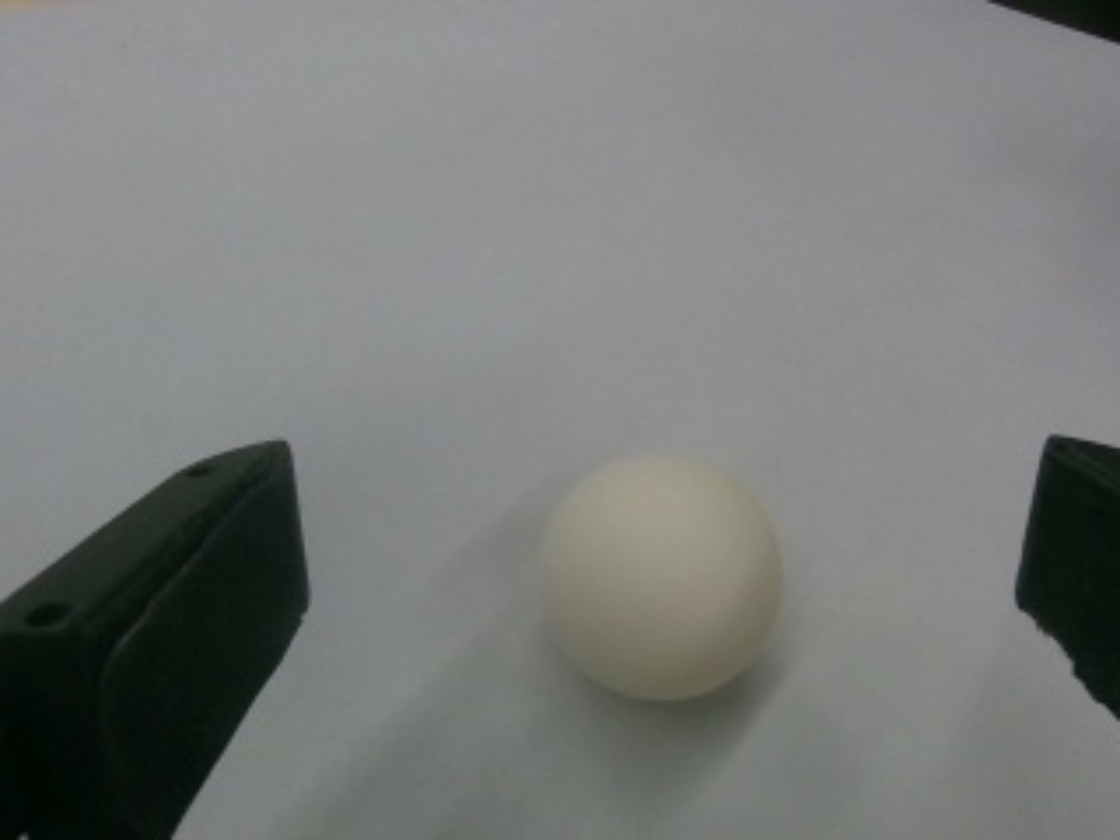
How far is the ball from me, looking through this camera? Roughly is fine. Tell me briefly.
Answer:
Maybe 111 mm.
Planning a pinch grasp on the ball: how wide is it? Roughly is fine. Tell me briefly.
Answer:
38 mm or so.
